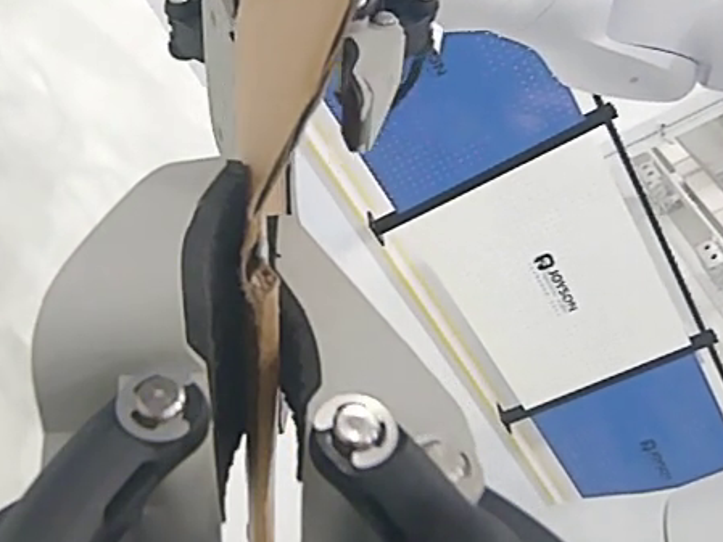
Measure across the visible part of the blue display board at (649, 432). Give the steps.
Physical size ≈ 78.4 cm
Endpoints: (562, 464), (721, 406)
Size in pixels = √((721 − 562)² + (464 − 406)²) = 169 px
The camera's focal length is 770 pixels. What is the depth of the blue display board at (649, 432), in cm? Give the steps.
Depth = focal length × physical size / size in pixels = 770 × 78.4 / 169 = 357.2 cm
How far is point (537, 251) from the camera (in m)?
3.441
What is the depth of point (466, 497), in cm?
8.4
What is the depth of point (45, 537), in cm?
7.6
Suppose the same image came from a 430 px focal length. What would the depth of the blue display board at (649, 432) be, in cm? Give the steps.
Depth = focal length × physical size / size in pixels = 430 × 78.4 / 169 = 199.5 cm
